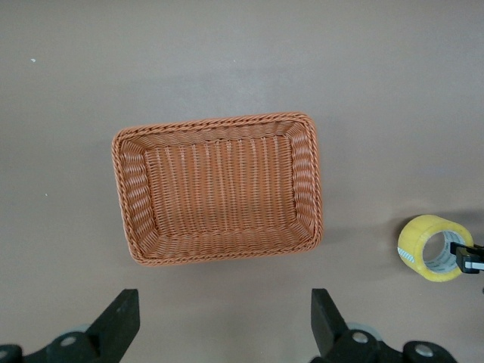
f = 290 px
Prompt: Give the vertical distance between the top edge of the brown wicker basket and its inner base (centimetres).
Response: 6.3 cm

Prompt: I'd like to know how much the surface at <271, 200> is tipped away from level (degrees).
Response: 0 degrees

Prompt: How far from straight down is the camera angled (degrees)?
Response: 9 degrees

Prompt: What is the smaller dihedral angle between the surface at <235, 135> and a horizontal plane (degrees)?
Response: 58 degrees

